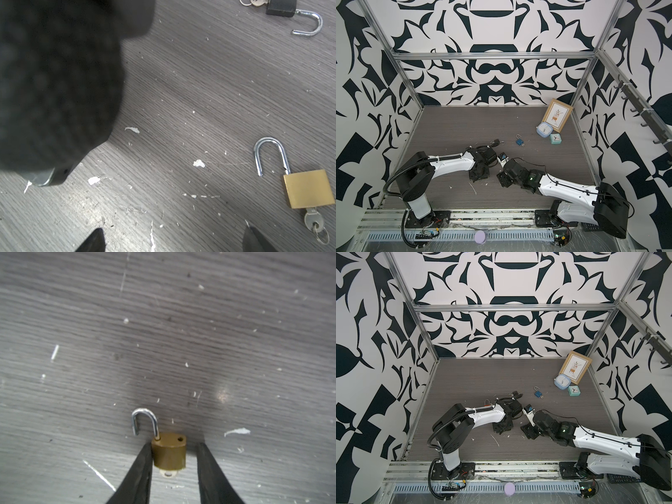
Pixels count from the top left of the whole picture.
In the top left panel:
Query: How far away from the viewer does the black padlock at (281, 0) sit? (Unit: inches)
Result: 8.3 in
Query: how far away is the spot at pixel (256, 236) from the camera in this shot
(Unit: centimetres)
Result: 8.1 cm
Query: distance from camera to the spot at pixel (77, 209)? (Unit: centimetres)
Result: 19.5 cm
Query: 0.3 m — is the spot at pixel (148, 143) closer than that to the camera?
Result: yes
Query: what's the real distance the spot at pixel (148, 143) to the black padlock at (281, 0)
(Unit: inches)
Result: 8.2 in
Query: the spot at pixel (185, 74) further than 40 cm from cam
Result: no
